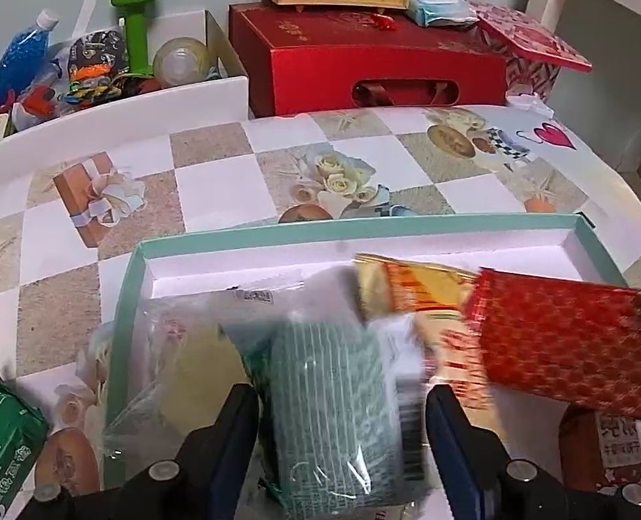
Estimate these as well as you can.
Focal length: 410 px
The camera sees the orange packet at (420,292) at a depth of 17.9 centimetres.
The red box at (367,61) and the green-patterned packet at (333,418) are 41.3 centimetres apart.
In camera coordinates, the spot at (388,301) has a depth of 17.5 centimetres.
The distance between the lens and the spot at (472,285) is 17.9 centimetres.
From where the picture was taken, the red box at (367,61) is about 41.5 centimetres away.
A straight line from the teal-rimmed tray at (340,227) to the spot at (472,285) would be 8.2 centimetres long.
From the viewpoint of this photo, the green-patterned packet at (333,418) is 10.2 centimetres away.
